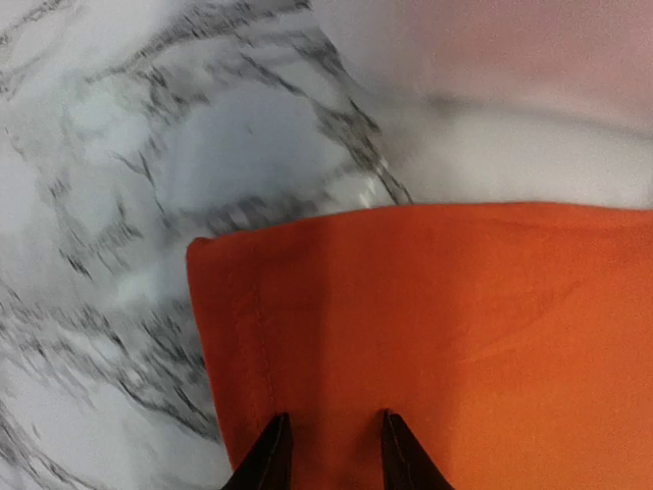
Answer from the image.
### From the camera, how far is point <38, 274> in inches? Format: JSON
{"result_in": 3.7}

### I'd like the distance from the camera to point <475, 325>. [inches] Format: JSON
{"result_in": 3.8}

### Is point <113, 298> nearer than 2.8 inches to the camera or not? Format: JSON
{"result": false}

### is the camera less than 2 inches away from point <625, 246>
Format: JSON
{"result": false}

### If I'm looking through this camera, how far away is point <591, 247> in inches? Format: JSON
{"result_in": 3.8}

### Please tell me the depth of point <296, 31> as seen from the camera. [inches] Format: JSON
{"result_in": 3.9}

